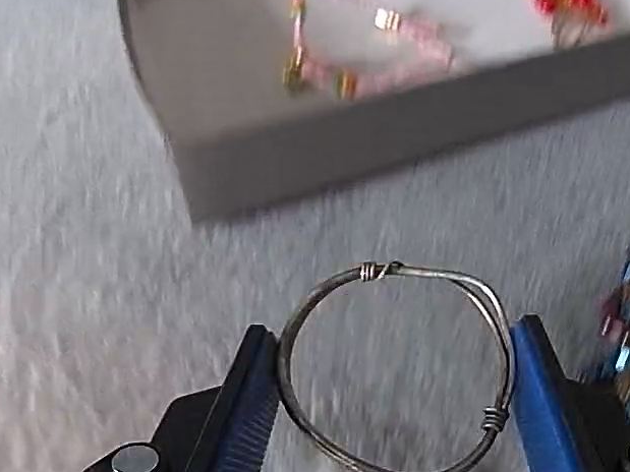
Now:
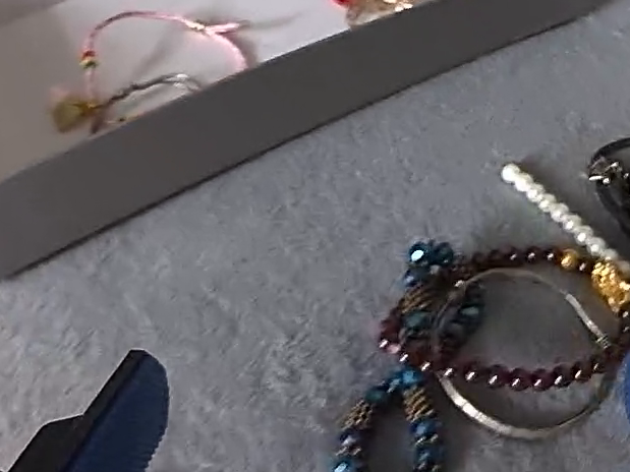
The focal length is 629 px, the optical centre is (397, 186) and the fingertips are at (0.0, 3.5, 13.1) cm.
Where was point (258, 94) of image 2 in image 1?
[482, 87]
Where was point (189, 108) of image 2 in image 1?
[425, 90]
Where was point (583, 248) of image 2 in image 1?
out of view
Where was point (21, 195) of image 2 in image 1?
[263, 144]
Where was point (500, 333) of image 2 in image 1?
out of view
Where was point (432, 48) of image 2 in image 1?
out of view
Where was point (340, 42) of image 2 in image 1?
[556, 52]
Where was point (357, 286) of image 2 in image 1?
[575, 273]
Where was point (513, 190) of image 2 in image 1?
out of view
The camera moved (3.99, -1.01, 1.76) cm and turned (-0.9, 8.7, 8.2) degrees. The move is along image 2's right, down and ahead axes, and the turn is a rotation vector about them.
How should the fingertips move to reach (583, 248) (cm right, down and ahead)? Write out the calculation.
Match in image 1: out of view, so can't triangulate
Depth ≈ 18.6 cm
Right of the camera ≈ 5.7 cm
Down from the camera ≈ 1.9 cm
Offset = (right, down, depth) - fingertips = (5.7, 1.9, 18.6) - (0.0, 3.5, 13.1) = (5.7, -1.6, 5.5) cm
Between the fingers? no
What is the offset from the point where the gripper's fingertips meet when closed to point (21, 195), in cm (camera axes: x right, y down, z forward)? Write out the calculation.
Match in image 1: (263, 144)
Lens distortion: too large to triangulate
Depth ≈ 15.6 cm
Right of the camera ≈ -10.7 cm
Down from the camera ≈ 0.3 cm
Offset = (right, down, depth) - fingertips = (-10.7, 0.3, 15.6) - (0.0, 3.5, 13.1) = (-10.7, -3.2, 2.5) cm
Between the fingers? no
